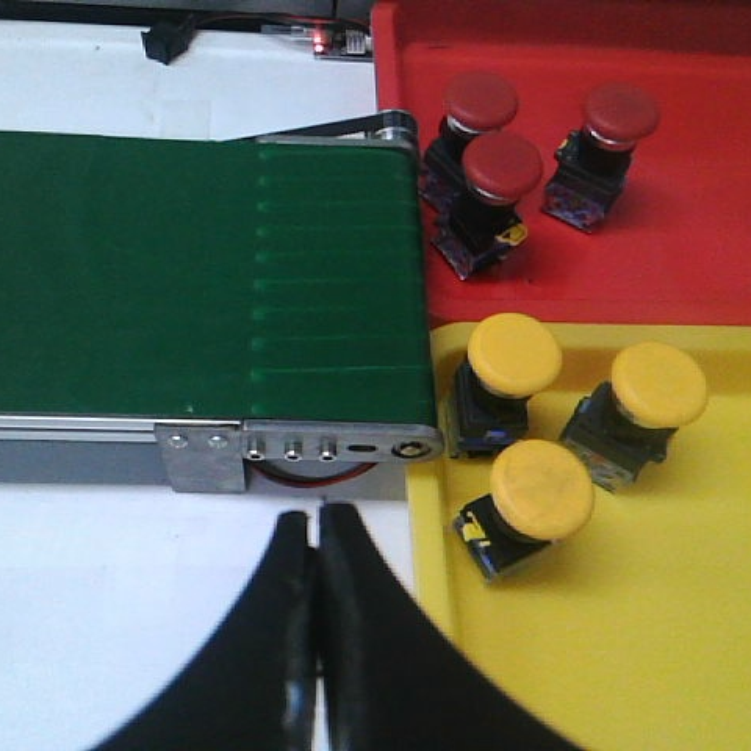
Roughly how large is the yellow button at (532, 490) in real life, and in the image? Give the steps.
Actual size ≈ 3.7 cm
Opposite edges: (492, 490), (593, 490)
Size in pixels = 593 − 492 = 101 px
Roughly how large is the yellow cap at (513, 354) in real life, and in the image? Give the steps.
Actual size ≈ 3.6 cm
Opposite edges: (487, 319), (540, 390)
Size in pixels = √((540 − 487)² + (390 − 319)²) = 89 px
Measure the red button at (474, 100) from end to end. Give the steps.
Actual size ≈ 3.5 cm
Opposite edges: (445, 100), (517, 100)
Size in pixels = 517 − 445 = 72 px
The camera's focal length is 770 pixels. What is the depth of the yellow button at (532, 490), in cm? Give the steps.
Distance = focal length × actual size / size in pixels = 770 × 3.7 / 101 = 28.2 cm
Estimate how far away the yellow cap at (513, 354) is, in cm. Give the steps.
Distance = focal length × actual size / size in pixels = 770 × 3.6 / 89 = 31.1 cm
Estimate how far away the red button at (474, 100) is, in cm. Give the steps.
Distance = focal length × actual size / size in pixels = 770 × 3.5 / 72 = 37.4 cm
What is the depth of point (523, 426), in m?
0.339
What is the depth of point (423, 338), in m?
0.323
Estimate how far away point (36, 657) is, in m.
0.318
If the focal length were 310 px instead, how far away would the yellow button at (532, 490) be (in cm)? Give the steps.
Distance = focal length × actual size / size in pixels = 310 × 3.7 / 101 = 11.4 cm
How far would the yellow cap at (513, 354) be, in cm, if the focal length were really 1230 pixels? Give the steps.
Distance = focal length × actual size / size in pixels = 1230 × 3.6 / 89 = 49.8 cm
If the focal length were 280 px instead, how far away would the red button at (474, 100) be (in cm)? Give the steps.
Distance = focal length × actual size / size in pixels = 280 × 3.5 / 72 = 13.6 cm
